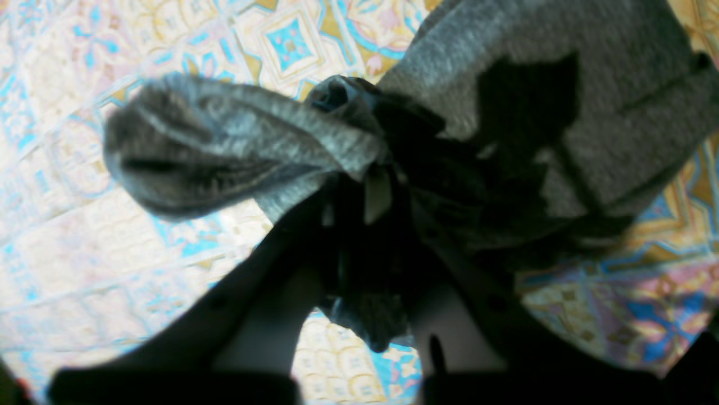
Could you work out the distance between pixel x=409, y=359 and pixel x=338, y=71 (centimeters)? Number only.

24

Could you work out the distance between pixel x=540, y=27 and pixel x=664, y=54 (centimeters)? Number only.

6

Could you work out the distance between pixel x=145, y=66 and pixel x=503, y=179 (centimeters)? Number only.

33

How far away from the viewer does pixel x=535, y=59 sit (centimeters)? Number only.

16

